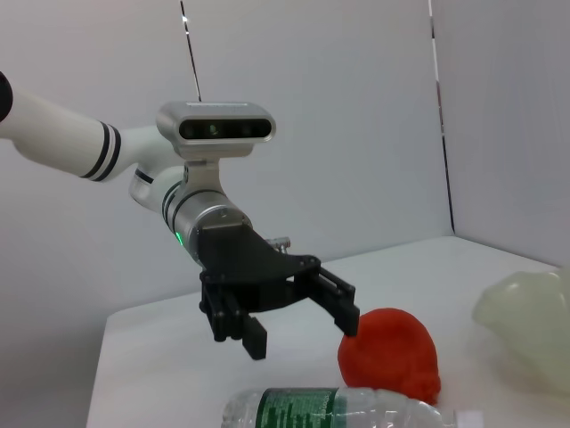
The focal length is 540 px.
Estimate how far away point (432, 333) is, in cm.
58.6
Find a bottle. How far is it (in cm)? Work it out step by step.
Pixel: (304, 407)
Endpoints: (225, 407), (434, 407)
Size in pixels = 434 - 225 = 209 px
Actual size ≈ 14.5 cm
Distance from the camera = focal length × actual size / size in pixels = 540 × 14.5 / 209 = 37.5 cm
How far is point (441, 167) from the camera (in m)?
0.966
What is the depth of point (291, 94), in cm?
88.1
